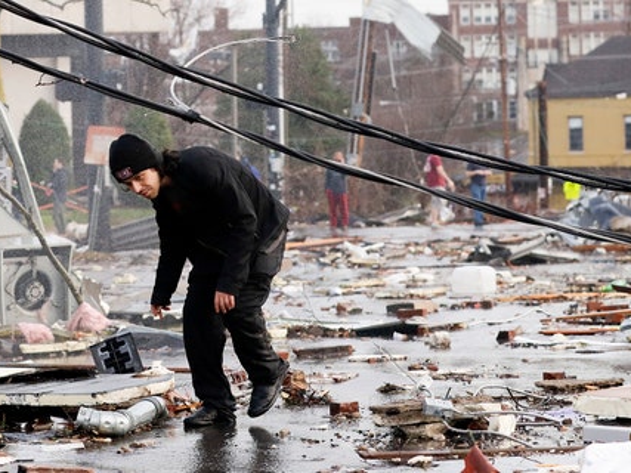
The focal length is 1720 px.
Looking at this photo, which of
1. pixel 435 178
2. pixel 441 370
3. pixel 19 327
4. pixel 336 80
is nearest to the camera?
pixel 441 370

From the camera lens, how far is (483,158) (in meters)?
9.04

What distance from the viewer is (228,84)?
8.73 m

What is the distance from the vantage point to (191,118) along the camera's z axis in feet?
28.1

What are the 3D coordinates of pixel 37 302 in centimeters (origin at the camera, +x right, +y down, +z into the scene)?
(-230, 55, 1428)

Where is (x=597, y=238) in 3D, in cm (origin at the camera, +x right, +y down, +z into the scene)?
(156, 1, 949)

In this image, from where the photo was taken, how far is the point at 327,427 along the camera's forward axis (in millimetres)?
8625

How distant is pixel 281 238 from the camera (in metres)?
9.00

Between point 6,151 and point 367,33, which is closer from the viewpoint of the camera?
point 6,151

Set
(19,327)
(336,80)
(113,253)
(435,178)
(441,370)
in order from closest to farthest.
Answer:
1. (441,370)
2. (19,327)
3. (113,253)
4. (435,178)
5. (336,80)

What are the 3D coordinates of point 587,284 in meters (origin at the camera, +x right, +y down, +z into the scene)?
(3.05, 0.54, 19.24)

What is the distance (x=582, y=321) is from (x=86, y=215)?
10.3 m

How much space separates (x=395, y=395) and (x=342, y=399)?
1.09 feet

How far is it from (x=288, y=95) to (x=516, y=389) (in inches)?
720

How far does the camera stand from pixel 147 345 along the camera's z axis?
1326cm

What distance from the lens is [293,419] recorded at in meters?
9.04

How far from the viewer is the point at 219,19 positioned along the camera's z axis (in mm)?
26739

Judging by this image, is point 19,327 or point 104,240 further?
point 104,240

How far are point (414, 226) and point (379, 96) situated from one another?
2913 centimetres

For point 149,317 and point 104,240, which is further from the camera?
point 104,240

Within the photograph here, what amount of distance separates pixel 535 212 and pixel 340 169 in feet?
151

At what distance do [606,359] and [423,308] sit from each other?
498cm

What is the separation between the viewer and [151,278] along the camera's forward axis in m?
20.0
